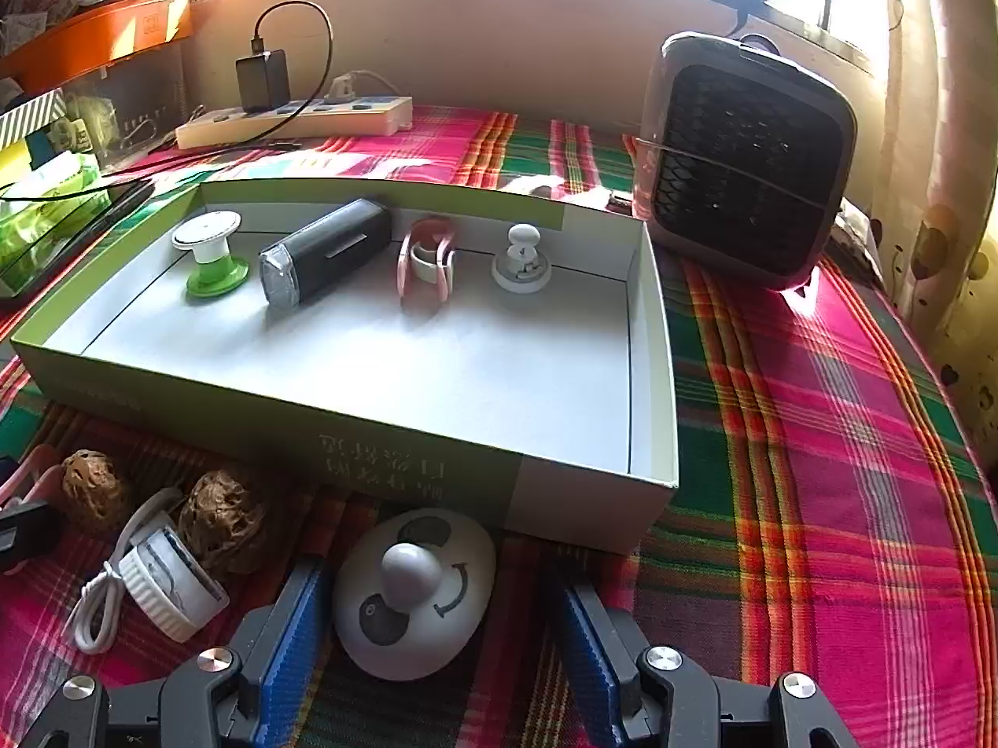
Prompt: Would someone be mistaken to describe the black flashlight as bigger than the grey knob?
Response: no

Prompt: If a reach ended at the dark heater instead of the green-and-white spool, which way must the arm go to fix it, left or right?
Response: left

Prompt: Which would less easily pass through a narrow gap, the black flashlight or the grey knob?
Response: the black flashlight

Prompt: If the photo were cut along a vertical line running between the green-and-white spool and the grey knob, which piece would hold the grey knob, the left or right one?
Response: right

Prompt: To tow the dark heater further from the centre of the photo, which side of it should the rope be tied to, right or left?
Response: right

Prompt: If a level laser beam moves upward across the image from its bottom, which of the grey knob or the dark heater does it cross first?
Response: the grey knob

